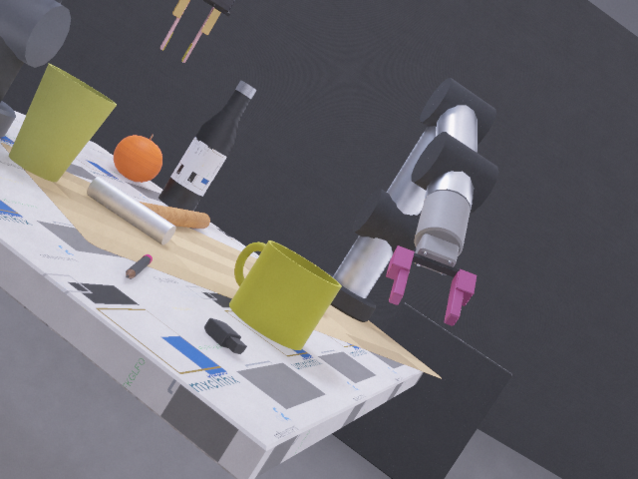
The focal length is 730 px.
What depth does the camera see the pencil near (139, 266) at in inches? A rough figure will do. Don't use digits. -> Twenty-six inches
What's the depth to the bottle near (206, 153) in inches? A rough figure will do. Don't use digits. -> Forty-six inches
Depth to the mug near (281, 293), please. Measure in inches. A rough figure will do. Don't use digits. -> Twenty-nine inches
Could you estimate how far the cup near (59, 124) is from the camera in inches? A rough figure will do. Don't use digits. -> Thirty-one inches
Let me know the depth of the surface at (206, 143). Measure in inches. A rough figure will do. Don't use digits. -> Forty-five inches
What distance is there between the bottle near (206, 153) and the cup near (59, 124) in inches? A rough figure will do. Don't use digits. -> Fifteen inches
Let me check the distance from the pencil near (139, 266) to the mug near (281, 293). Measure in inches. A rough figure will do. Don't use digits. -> Six inches
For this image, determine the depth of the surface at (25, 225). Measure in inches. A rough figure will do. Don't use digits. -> Twenty-four inches
